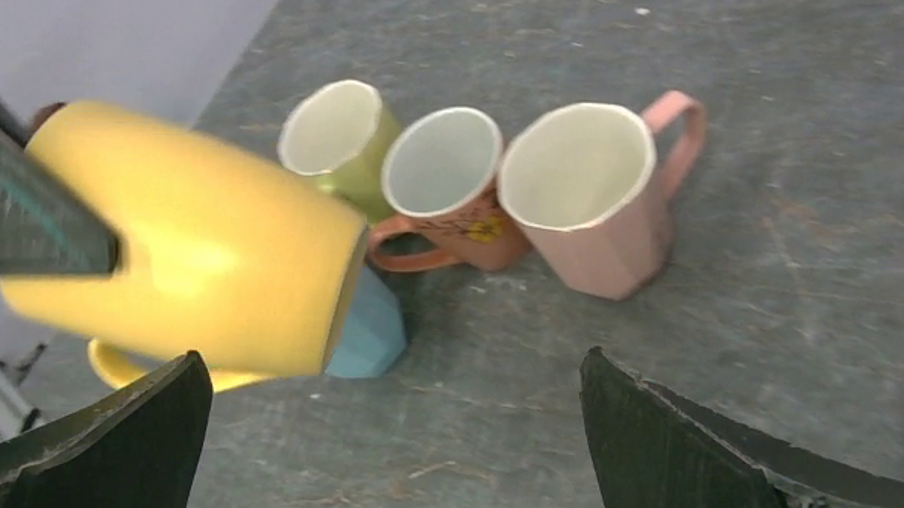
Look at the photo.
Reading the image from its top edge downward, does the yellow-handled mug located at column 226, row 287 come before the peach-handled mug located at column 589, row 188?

no

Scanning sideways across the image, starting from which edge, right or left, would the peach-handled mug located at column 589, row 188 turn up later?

left

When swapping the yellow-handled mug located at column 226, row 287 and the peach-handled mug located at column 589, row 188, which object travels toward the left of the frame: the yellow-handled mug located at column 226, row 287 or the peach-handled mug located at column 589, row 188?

the peach-handled mug

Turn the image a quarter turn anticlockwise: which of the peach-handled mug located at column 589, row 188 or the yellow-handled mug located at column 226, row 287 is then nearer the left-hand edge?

the peach-handled mug

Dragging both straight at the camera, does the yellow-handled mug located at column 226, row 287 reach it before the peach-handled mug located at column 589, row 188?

yes

